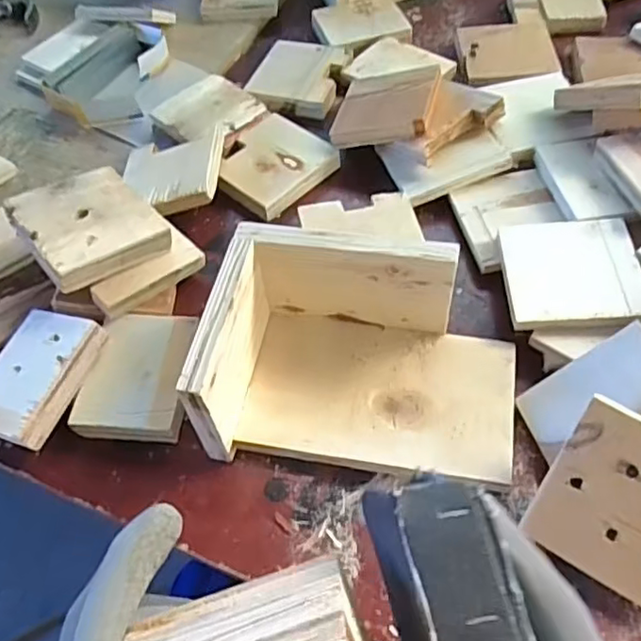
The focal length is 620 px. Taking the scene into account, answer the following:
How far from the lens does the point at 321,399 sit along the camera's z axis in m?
0.415

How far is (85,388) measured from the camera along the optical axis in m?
0.426

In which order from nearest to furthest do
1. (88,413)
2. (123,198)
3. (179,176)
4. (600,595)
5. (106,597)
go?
1. (106,597)
2. (600,595)
3. (88,413)
4. (123,198)
5. (179,176)

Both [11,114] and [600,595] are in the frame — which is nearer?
[600,595]

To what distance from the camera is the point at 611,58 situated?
58.2 centimetres

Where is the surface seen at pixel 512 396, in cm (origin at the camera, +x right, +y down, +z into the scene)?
(12.6, 5.0, 40.6)

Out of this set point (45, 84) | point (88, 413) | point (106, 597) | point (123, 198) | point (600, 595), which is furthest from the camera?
point (45, 84)

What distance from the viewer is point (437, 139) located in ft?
1.707

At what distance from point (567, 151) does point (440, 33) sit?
0.242 m

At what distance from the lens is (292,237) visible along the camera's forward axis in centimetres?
39.5

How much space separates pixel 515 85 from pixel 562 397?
31.2cm

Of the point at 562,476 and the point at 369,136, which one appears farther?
the point at 369,136

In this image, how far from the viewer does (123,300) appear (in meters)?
0.449

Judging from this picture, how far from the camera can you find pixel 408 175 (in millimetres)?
520

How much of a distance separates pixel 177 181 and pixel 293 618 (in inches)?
15.53

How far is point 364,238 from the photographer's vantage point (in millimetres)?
393

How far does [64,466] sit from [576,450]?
0.329 metres

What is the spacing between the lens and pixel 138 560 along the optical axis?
24.1 cm

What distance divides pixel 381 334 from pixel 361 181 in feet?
0.615

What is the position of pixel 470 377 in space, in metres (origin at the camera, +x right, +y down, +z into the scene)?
(0.100, 0.038, 0.414)

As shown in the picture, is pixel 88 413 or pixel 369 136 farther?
pixel 369 136

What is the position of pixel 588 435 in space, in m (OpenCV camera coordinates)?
(0.150, 0.064, 0.346)

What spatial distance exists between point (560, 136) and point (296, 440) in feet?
1.114
